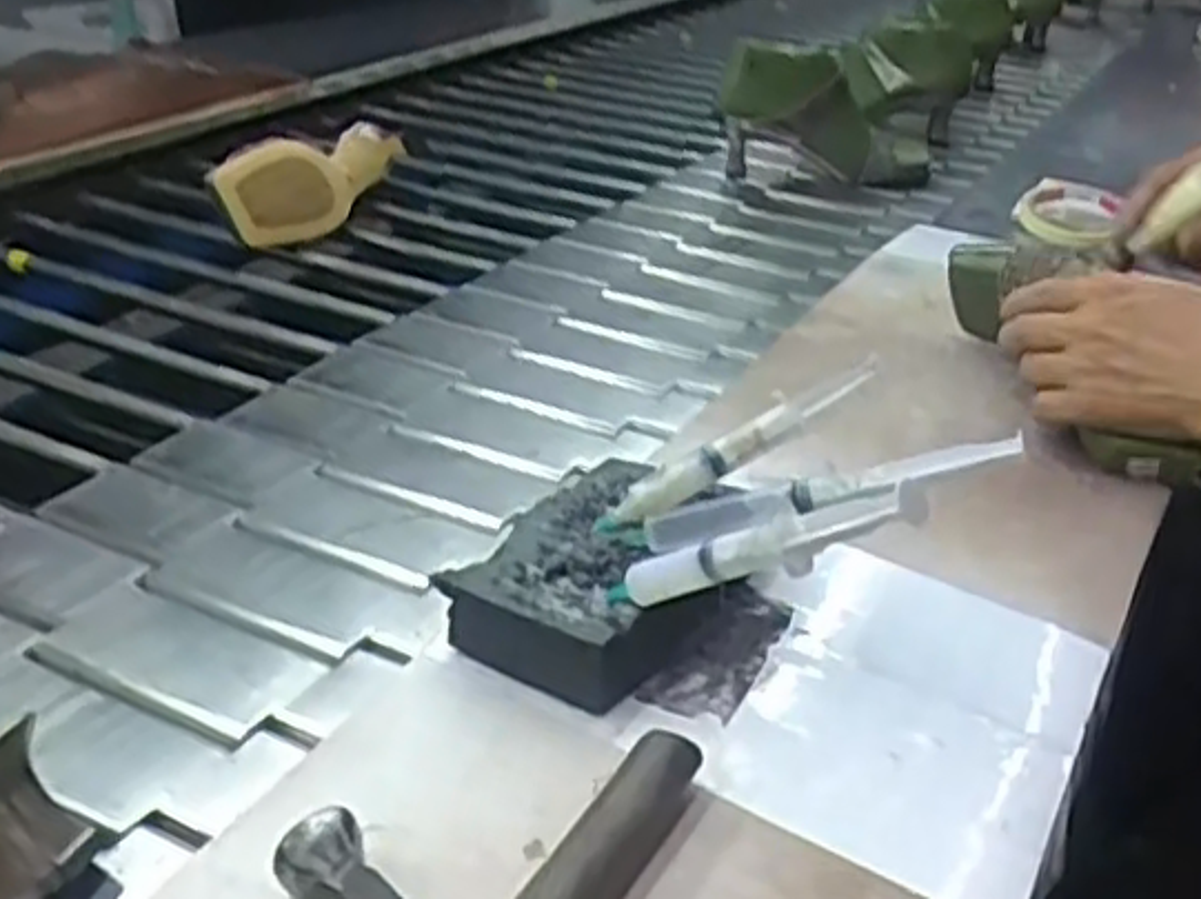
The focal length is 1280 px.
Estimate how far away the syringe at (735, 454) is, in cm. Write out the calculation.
Endpoints: (596, 527), (876, 367)
Physical size ≈ 14.1 cm
Size in pixels = sqrt((876 - 596)^2 + (527 - 367)^2) = 322 px
Depth = focal length * physical size / size in pixels = 1280 * 14.1 / 322 = 56.0 cm
